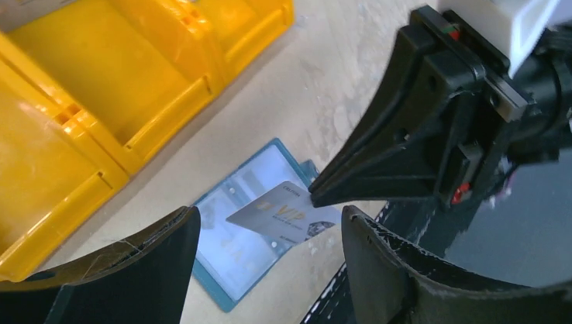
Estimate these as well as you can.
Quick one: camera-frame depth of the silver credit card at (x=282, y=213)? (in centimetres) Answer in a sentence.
The estimated depth of the silver credit card at (x=282, y=213) from the camera is 22.8 centimetres.
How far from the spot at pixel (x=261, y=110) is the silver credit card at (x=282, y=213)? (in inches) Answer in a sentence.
Taking depth into account, the silver credit card at (x=282, y=213) and the spot at pixel (x=261, y=110) are 6.8 inches apart.
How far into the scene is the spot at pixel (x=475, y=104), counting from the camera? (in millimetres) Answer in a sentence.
The distance from the camera to the spot at pixel (x=475, y=104) is 154 millimetres.
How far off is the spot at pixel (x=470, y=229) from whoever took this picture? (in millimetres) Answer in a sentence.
The camera is separated from the spot at pixel (x=470, y=229) by 472 millimetres.
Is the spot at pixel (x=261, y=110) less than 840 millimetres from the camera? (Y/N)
Y
